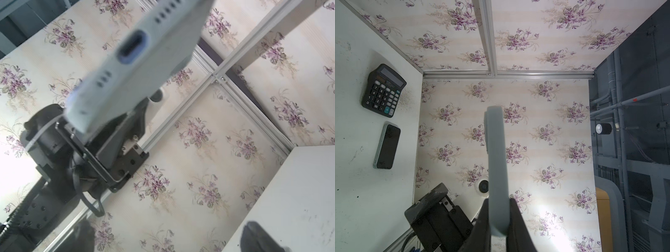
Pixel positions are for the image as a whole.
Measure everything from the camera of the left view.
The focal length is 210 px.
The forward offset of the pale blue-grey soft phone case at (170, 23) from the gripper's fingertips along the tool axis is 0.5 inches.
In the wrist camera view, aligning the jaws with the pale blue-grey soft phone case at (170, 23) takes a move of 0.1 inches to the right and 3.2 inches up.
